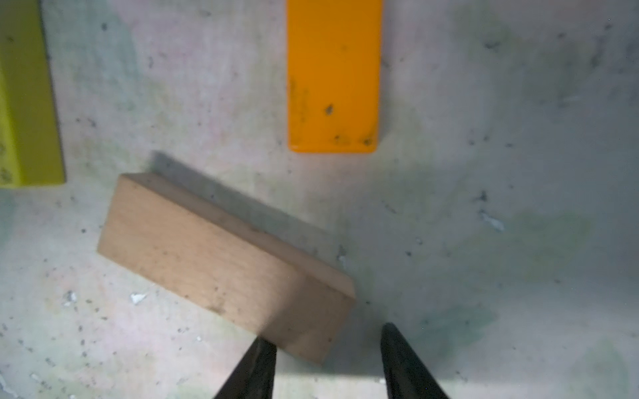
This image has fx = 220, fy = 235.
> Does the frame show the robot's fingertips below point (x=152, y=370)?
No.
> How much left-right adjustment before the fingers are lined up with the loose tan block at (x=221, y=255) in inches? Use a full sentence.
Seen from the wrist camera, the loose tan block at (x=221, y=255) is offset from the fingertips by 1.4 inches left.
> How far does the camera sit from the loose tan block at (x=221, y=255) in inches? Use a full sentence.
Measured from the camera, the loose tan block at (x=221, y=255) is 3.0 inches away.
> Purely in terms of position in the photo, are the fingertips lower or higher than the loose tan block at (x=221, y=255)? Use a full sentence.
In the photo, the fingertips appear lower than the loose tan block at (x=221, y=255).
